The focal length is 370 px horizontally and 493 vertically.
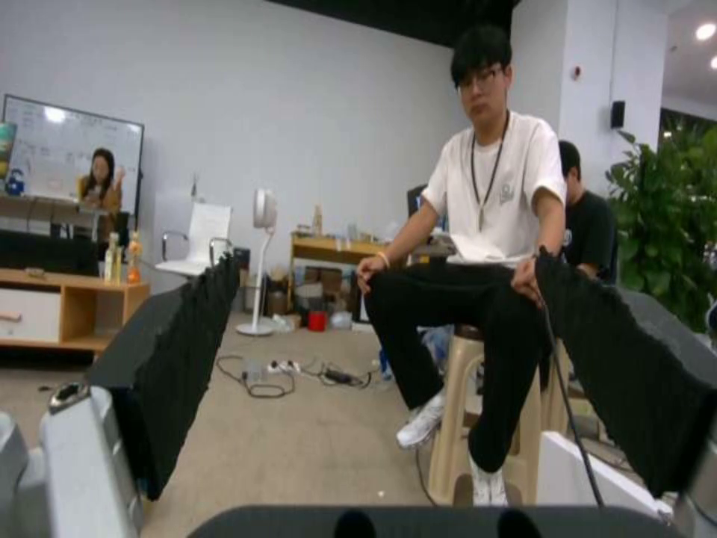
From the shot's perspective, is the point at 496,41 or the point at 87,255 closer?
the point at 496,41

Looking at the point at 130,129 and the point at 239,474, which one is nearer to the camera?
the point at 239,474

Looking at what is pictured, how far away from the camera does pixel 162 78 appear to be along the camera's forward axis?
15.554ft

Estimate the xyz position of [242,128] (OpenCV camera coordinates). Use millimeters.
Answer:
(-1645, -1435, 4970)

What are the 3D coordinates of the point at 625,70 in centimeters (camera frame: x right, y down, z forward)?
(285.4, -161.1, 394.7)

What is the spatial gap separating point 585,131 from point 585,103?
230mm

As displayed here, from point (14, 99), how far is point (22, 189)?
7.113 feet

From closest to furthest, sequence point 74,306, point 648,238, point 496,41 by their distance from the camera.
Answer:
point 496,41 → point 74,306 → point 648,238

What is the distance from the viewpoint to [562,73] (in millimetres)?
3874

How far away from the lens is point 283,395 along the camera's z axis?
200.9 cm

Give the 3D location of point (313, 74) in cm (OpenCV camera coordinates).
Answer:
(-70.2, -208.1, 519.0)

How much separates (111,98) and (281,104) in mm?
2128

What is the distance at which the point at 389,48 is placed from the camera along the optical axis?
545.4 cm

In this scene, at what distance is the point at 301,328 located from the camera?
3777mm

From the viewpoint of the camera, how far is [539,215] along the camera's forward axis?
45.65 inches

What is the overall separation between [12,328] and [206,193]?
3.29m

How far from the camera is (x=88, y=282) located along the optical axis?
1810mm

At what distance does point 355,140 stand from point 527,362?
466.8cm

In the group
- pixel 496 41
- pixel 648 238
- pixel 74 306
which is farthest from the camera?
pixel 648 238

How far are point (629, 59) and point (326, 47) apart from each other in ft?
12.20

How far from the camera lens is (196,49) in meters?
4.84

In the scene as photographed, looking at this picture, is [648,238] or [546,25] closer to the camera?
[648,238]

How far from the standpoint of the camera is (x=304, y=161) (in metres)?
5.13
